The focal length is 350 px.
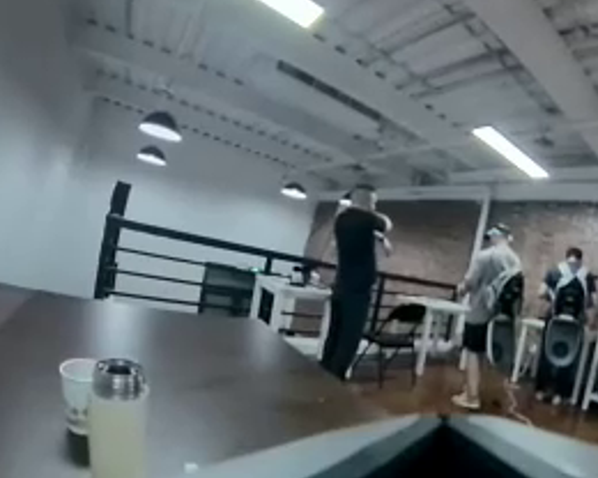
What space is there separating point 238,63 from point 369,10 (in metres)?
1.845

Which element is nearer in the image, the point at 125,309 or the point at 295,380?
the point at 295,380

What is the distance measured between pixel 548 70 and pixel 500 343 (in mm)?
2022

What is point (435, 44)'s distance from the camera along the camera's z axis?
2333 mm

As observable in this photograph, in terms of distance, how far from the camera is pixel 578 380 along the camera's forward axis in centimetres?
223.7

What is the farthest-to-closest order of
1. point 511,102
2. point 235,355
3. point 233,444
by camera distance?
point 511,102, point 235,355, point 233,444

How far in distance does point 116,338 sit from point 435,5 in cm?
245.6

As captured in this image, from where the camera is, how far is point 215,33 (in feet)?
10.485

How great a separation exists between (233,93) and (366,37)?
202.0 cm

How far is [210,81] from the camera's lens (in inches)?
158.59

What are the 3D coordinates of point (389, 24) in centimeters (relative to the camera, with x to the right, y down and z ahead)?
(57.5, -162.9, 231.9)

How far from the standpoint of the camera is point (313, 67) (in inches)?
112.87

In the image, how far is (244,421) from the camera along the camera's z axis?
0.574 meters

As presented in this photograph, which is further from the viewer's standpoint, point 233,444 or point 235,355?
point 235,355

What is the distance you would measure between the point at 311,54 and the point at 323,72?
0.184 meters

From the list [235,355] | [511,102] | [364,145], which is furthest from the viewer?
[364,145]

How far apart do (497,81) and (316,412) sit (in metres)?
2.939

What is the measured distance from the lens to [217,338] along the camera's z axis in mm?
1008

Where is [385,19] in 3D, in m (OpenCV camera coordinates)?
(0.529, -1.636, 2.282)

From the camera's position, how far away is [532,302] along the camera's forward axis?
3.207m

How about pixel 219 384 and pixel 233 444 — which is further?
pixel 219 384

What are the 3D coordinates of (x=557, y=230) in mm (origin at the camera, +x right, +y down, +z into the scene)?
(2812, -107, 3085)

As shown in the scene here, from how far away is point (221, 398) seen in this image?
0.648 m
